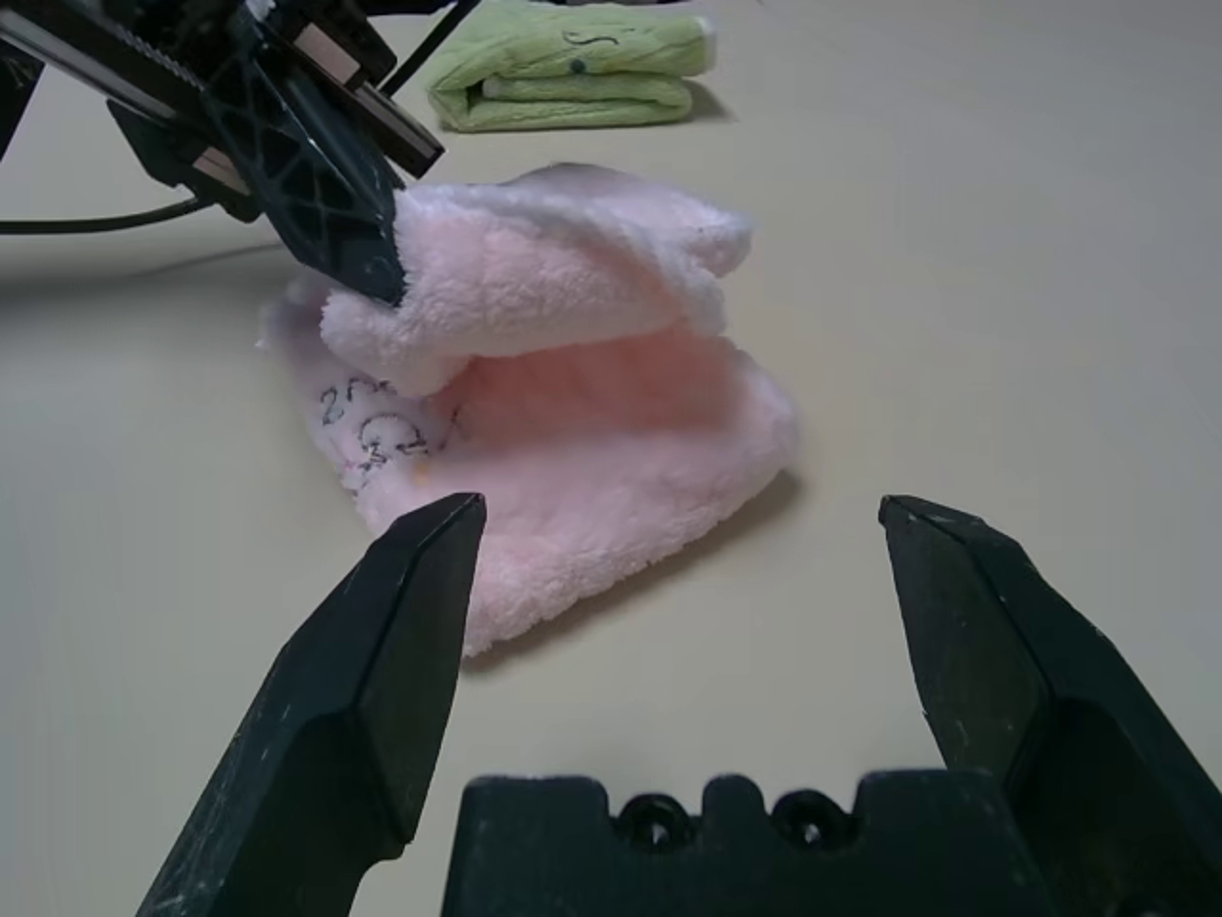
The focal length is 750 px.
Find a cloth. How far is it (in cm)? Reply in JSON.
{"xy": [554, 373], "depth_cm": 23.8}
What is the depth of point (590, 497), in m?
0.220
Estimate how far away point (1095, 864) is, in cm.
7.3
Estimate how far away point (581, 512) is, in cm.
21.7
